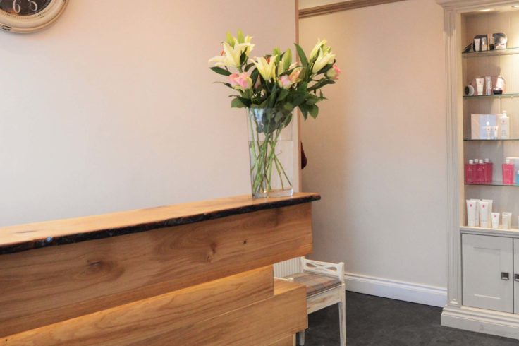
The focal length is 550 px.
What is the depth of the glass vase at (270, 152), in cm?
225.0
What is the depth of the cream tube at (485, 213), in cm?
411.3
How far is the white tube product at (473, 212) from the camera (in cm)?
415.6
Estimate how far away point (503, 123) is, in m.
4.129
